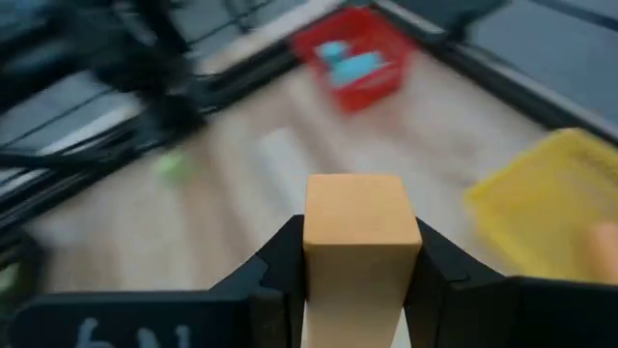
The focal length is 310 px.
From where this photo was taken, how far away is the surface at 450,210 (mm)? Reply in plain English.
About 305 mm from the camera.

How far off is the surface at 380,233 from whoever took this picture (mm)? Reply in plain English.
Somewhere near 78 mm.

hey which is further back, the orange block at 362,232 or the surface at 472,307
Reply in plain English.
The orange block at 362,232 is farther.

When you look at this photo, can you tell me which of the two, the surface at 308,150 or the surface at 320,61, is positioned farther away from the camera that took it? Reply in plain English.
That's the surface at 320,61.

In three-dimensional space, how far apart are the surface at 308,150 and the orange block at 362,232 (mm)? Reply in plain English.
About 328 mm apart.

How much distance separates the camera from the surface at 142,229 (mm)? Reply in plain English.
Estimated at 406 mm.

Checking: how far is the surface at 448,43 from my camera right now (mm)? Reply in plain English.
It's 421 mm away.

Report the point-to-point distance between the surface at 142,229 and the surface at 380,233. Report lengths in mm. Reply in plain English.
~412 mm

